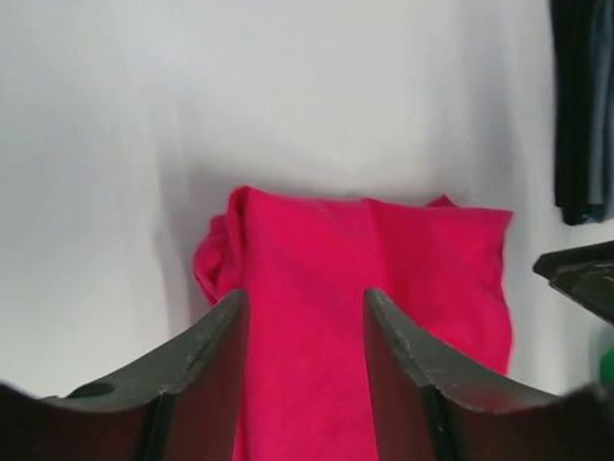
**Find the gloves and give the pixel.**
The camera can't see the gloves from here.

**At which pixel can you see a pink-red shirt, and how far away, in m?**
(385, 266), 0.282m

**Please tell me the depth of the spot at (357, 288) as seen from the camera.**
The depth at the spot at (357, 288) is 0.261m.

